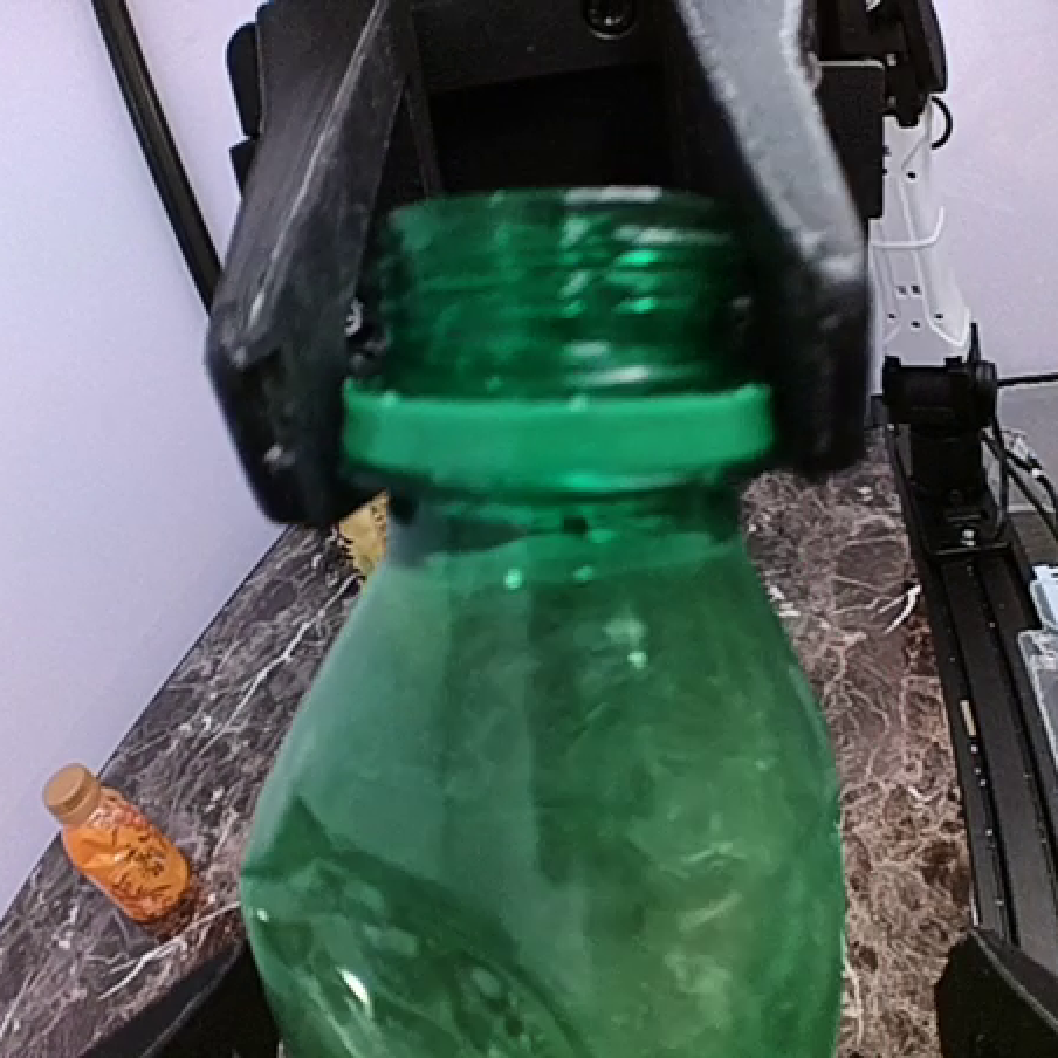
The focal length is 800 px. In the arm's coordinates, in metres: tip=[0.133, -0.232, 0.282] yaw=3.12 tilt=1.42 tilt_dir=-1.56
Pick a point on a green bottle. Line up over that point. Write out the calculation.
Green bottle: at (541, 771)
Going straight down, the gripper lands at: (611, 990)
Error right in the picture: about 0.006 m (measured parallel to the ground, though from here the point appears left of the landing spot)
Error up in the picture: about -0.006 m (measured parallel to the ground, though from here the point appears above the landing spot)
Picture right, in the arm's axes = (cos(yaw), sin(yaw)) = (cos(3.12), sin(3.12)) = (-1.000, 0.022)
Picture up, in the arm's axes = (-sin(yaw), cos(yaw)) = (-0.022, -1.000)
Move = error right * picture right + error up * picture up = 0.006 * (-1.000, 0.022) + (-0.006) * (-0.022, -1.000) = (-0.006, 0.006) m
Goal = tip + move = (0.133, -0.232) + (-0.006, 0.006) = (0.127, -0.226) m
Length of the move = sqrt((-0.006)^2 + 0.006^2) = 0.008 m
Lined up already (within 0.02 m)? 0.008 < 0.02, so yes
